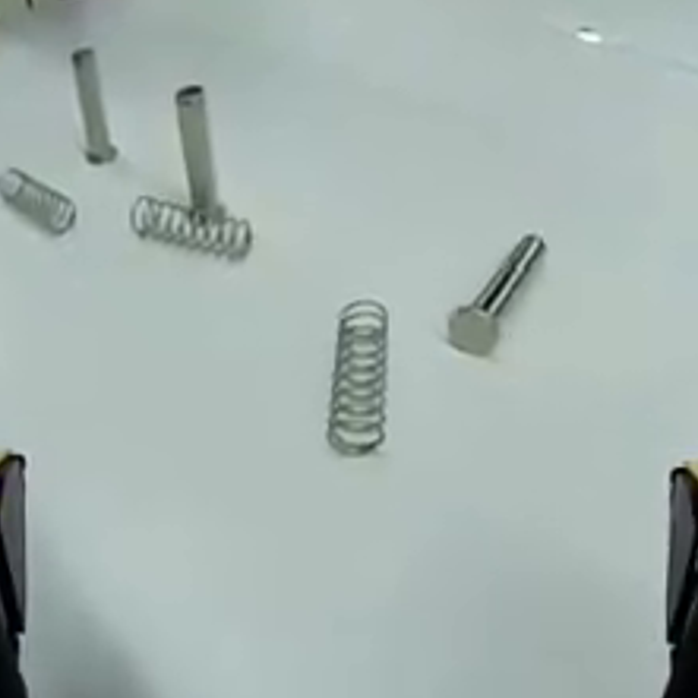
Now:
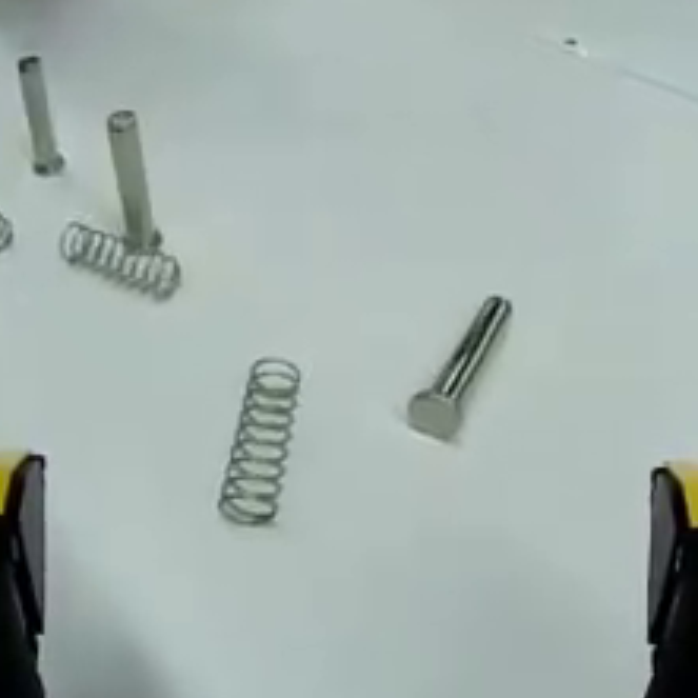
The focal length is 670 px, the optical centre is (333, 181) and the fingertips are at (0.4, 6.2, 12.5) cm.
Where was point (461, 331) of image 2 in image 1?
[508, 269]
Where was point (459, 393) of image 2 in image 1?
[496, 310]
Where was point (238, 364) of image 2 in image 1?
[318, 313]
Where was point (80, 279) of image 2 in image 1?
[151, 249]
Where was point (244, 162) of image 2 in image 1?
[296, 141]
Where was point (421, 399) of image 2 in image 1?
[461, 314]
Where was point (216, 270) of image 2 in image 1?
[283, 232]
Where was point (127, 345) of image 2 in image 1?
[199, 309]
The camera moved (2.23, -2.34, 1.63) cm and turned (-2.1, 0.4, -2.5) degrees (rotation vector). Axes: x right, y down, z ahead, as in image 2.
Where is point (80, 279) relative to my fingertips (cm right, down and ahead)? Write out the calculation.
In image 1: (151, 249)
Lens distortion: too large to triangulate
Estimated depth ≈ 24.6 cm
Right of the camera ≈ -9.8 cm
Down from the camera ≈ 3.8 cm
From the fingertips = (right, down, depth) - fingertips = (-9.8, 3.8, 24.6) - (0.4, 6.2, 12.5) = (-10.2, -2.4, 12.1) cm
Is that point where the fingertips would close? no
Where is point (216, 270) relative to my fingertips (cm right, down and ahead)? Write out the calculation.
In image 1: (283, 232)
Lens distortion: small
Without the rotation = (283, 232) rotated by (2.1, -0.4, 2.5) degrees = (277, 205)
Disparity in y = 205 - 270 = -65 px
Pixels from centre = 205 - 181 = 24 px
Depth = (focal length * move down - pixels from centre * move ahead) / disparity = (670 * (-2.34) - 24 * 1.63) / (-65) = (-1567.8 - 39.12) / (-65) = -1606.92 / (-65) = 24.7 cm
Right of the camera = (x - centre x) * depth / focal length = (216 - 333) * 24.7 / 670 = -4.3 cm
Down from the camera = (y - centre y) * depth / focal length = (270 - 181) * 24.7 / 670 = 3.3 cm
From the fingertips = (right, down, depth) - fingertips = (-4.3, 3.3, 24.7) - (0.4, 6.2, 12.5) = (-4.7, -2.9, 12.2) cm
Is that point where the fingertips would close? no
